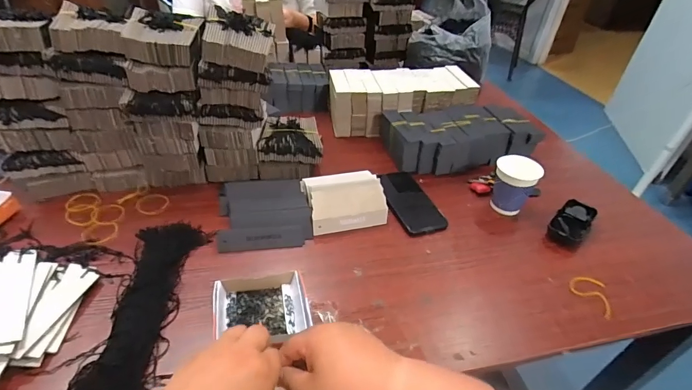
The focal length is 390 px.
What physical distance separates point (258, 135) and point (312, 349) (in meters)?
0.469

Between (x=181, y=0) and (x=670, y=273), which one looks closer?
(x=670, y=273)

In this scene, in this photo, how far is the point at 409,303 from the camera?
53.5 centimetres

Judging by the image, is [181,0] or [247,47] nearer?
[247,47]

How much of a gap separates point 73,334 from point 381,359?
15.05 inches

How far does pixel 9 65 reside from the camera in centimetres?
56.0

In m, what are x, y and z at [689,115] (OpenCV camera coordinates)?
(1.425, -0.329, 1.601)

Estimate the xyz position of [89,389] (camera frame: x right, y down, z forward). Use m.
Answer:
(-0.260, 0.197, 0.389)

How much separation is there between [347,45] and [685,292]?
0.860 metres

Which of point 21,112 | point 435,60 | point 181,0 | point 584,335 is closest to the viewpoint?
point 584,335

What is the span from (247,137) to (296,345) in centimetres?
42.3

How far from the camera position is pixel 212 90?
2.010 ft

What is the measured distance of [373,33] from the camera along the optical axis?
980 mm

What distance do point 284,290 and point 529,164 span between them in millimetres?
453

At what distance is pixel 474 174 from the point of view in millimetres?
776

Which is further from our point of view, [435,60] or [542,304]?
[435,60]

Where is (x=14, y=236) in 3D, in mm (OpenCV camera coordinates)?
(-506, 64, 588)

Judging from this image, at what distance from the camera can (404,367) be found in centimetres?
31.8

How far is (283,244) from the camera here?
601mm

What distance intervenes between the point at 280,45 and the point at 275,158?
464 mm

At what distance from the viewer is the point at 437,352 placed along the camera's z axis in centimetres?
48.0

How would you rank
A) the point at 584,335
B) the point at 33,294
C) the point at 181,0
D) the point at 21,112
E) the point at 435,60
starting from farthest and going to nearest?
the point at 181,0, the point at 435,60, the point at 21,112, the point at 584,335, the point at 33,294

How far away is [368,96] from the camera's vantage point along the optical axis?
0.833m
